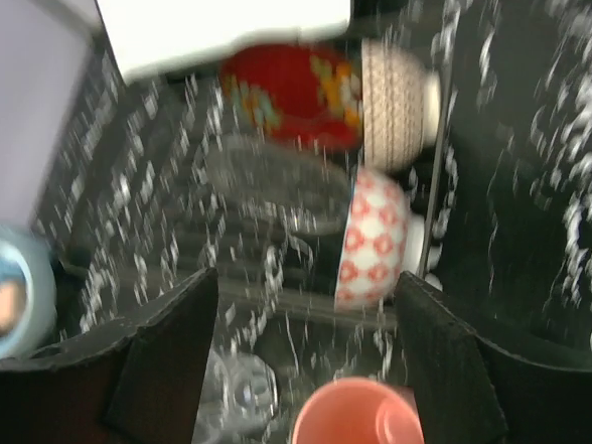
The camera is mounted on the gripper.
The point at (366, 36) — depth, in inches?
19.0 inches

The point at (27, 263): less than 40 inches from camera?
yes

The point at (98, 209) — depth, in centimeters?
63.0 centimeters

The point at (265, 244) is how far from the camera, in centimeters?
45.8 centimeters

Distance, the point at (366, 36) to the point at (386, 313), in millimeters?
333 millimeters

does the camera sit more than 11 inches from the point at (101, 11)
yes

